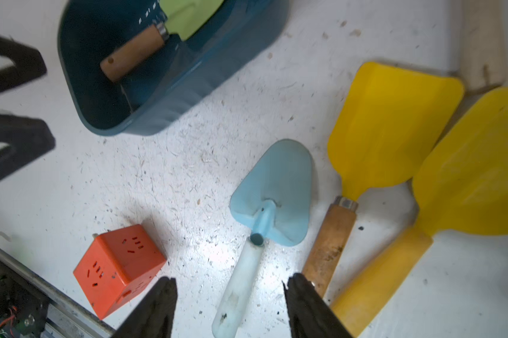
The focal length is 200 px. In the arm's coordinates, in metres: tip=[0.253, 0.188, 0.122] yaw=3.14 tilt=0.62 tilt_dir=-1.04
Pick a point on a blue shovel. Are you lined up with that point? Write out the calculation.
Blue shovel: pixel (272, 188)
Where the gripper would land if lowered vertically: (261, 240)
Offset right in the image: about 0.009 m
Offset up in the image: about 0.044 m
Image right, in the arm's axes = (cos(yaw), sin(yaw)) = (cos(3.14), sin(3.14)) = (-1.000, 0.002)
Image up, in the arm's axes = (-sin(yaw), cos(yaw)) = (-0.002, -1.000)
Move = offset right * image right + offset up * image up = 0.009 * (-1.000, 0.002) + 0.044 * (-0.002, -1.000) = (-0.009, -0.044) m
Target = tip + move = (0.253, 0.188) + (-0.009, -0.044) = (0.244, 0.144) m
Length of the move = sqrt((-0.009)^2 + (-0.044)^2) = 0.045 m
Lined up (within 0.02 m)? 0.045 >= 0.02, so no
